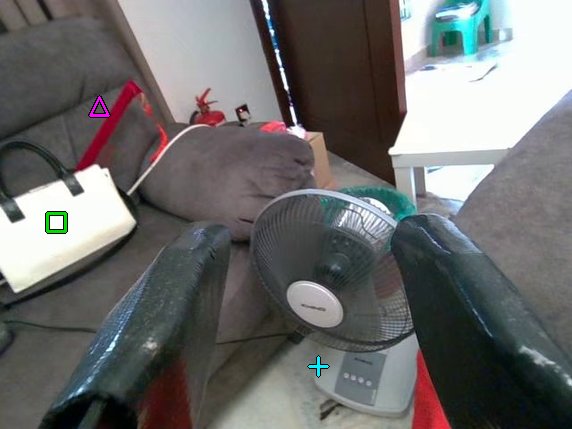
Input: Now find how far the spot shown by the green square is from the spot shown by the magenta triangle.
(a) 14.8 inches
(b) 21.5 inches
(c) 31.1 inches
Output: a
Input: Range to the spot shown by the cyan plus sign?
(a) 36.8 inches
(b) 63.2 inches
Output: a
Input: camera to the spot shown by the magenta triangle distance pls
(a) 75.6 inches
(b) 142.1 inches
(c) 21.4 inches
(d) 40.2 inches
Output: d
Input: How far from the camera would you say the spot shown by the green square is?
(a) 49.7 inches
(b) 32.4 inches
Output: b
